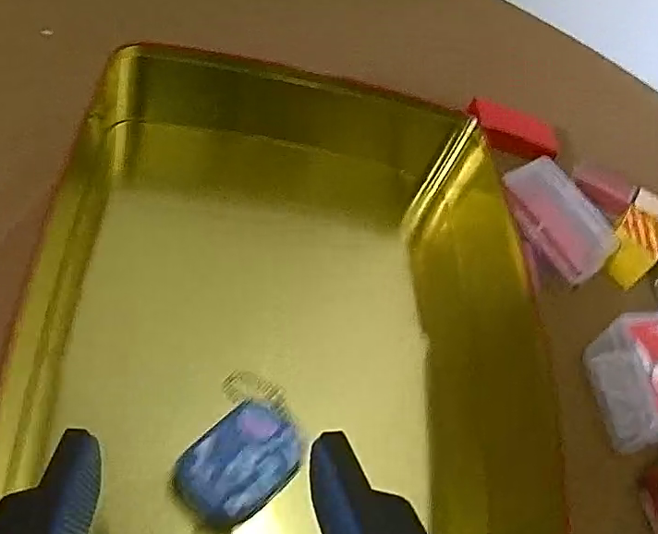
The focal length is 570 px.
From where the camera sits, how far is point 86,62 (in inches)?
11.41

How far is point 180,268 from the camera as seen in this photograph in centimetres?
22.3

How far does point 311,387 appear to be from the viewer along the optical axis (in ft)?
0.695

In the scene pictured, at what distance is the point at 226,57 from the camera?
0.241 m

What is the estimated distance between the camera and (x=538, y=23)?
19.61 inches

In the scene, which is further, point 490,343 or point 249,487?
point 490,343

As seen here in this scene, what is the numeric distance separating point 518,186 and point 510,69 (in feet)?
0.566

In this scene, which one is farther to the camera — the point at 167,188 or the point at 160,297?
the point at 167,188

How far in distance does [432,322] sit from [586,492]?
0.350ft

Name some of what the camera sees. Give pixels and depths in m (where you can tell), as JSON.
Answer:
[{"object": "gold-lined red tin", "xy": [468, 245], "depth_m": 0.251}, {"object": "ring", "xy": [254, 387]}]

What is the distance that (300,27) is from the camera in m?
0.367

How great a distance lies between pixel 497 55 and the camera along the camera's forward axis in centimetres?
42.3

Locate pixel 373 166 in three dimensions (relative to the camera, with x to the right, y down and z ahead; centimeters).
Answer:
(2.4, -5.1, 28.8)

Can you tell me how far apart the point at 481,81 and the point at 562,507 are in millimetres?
311

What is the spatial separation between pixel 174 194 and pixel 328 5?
0.237m

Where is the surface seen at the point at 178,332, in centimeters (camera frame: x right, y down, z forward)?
(-5.6, 2.5, 20.8)

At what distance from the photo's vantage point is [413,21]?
1.365 feet

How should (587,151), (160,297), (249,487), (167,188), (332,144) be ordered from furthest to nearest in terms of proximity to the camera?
1. (587,151)
2. (332,144)
3. (167,188)
4. (160,297)
5. (249,487)
